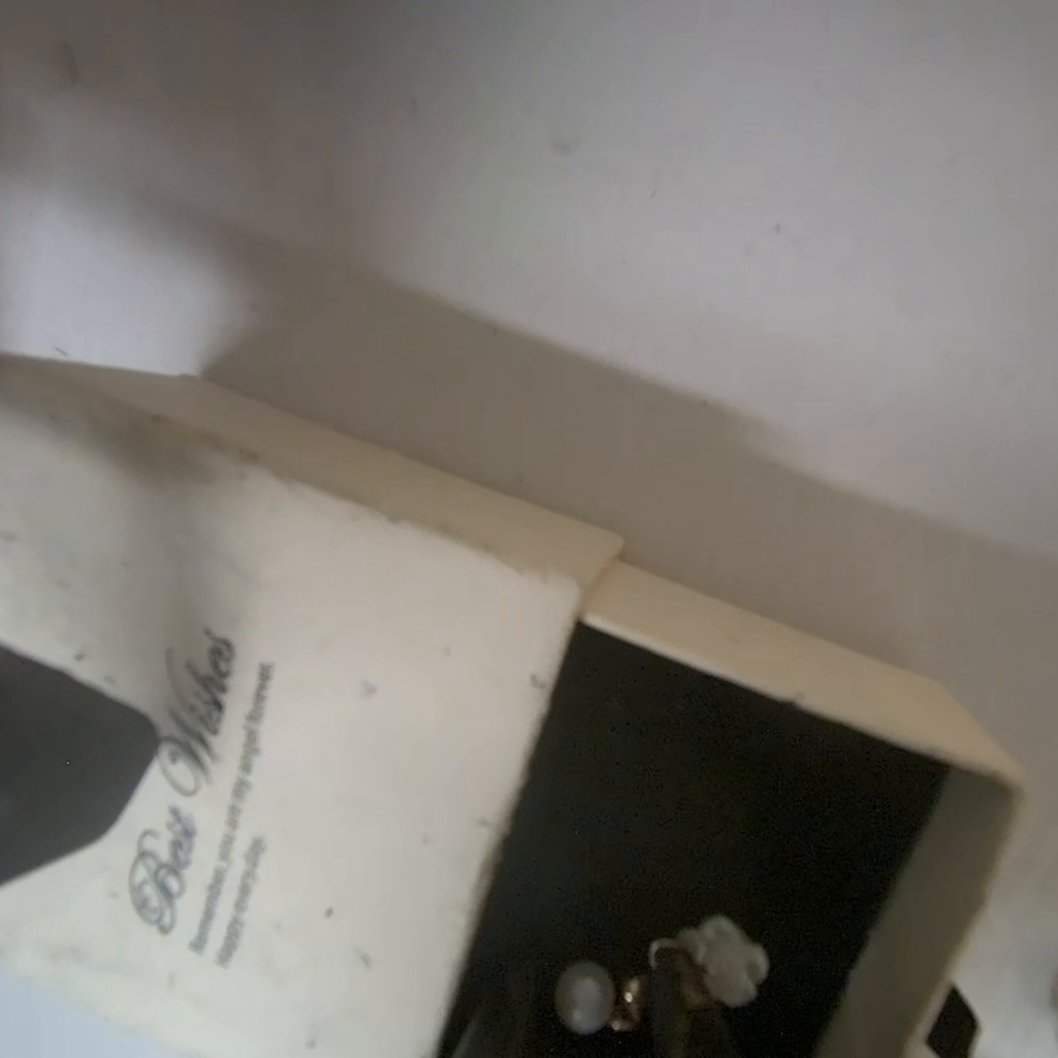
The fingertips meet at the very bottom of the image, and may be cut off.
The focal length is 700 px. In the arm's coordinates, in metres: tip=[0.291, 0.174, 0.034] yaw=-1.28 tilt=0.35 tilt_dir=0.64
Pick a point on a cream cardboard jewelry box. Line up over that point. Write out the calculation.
Cream cardboard jewelry box: pixel (493, 755)
Where the gripper would land: (588, 917)
Offset right in the picture ≈ -0.007 m
Offset up in the picture ≈ 0.039 m
Picture right, in the arm's axes = (cos(yaw), sin(yaw)) = (cos(-1.28), sin(-1.28)) = (0.287, -0.958)
Picture up, in the arm's axes = (-sin(yaw), cos(yaw)) = (0.958, 0.287)
Move = offset right × picture right + offset up × picture up = -0.007 × (0.287, -0.958) + 0.039 × (0.958, 0.287) = (0.035, 0.018) m
Goal = tip + move = (0.291, 0.174) + (0.035, 0.018) = (0.326, 0.192) m
Distance to move = √(0.035² + 0.018²) = 0.039 m
Lined up before moving (within 0.02 m)? 0.039 ≥ 0.02, so no
